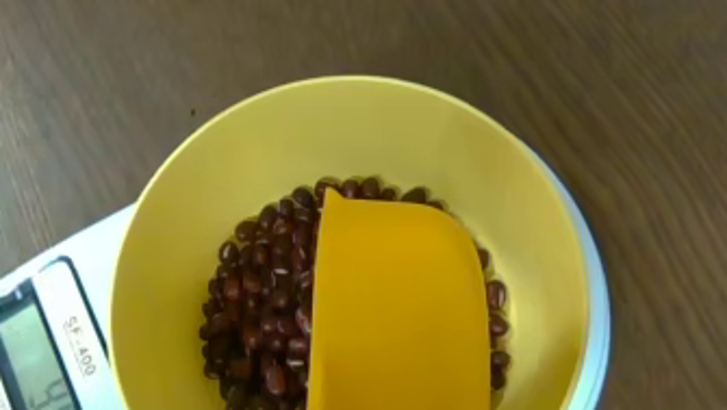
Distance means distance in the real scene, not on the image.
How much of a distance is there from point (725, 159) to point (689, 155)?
0.01 meters

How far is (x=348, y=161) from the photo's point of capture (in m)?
0.22

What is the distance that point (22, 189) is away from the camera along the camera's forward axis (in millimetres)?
284

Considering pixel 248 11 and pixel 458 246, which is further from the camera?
pixel 248 11

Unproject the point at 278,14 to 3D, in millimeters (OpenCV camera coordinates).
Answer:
(-37, -81, 304)

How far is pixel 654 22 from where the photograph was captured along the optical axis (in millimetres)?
290

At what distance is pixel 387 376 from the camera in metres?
0.11

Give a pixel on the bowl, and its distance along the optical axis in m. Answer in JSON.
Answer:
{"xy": [168, 265], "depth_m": 0.196}

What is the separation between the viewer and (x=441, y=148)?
7.96 inches

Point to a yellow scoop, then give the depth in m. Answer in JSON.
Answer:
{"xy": [396, 352], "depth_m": 0.114}

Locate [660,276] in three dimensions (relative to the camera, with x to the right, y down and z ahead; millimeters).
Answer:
(105, 26, 255)

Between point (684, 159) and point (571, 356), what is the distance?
0.436 feet

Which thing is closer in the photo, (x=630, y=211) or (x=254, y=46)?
(x=630, y=211)

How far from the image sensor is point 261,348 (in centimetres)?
20.6

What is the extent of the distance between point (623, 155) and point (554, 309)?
11.1 centimetres

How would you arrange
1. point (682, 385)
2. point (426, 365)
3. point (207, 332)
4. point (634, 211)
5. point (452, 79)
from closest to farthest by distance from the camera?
point (426, 365) < point (207, 332) < point (682, 385) < point (634, 211) < point (452, 79)

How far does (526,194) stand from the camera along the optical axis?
0.19 metres

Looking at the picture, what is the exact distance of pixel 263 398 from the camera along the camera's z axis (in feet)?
0.65

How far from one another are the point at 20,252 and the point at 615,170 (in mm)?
234
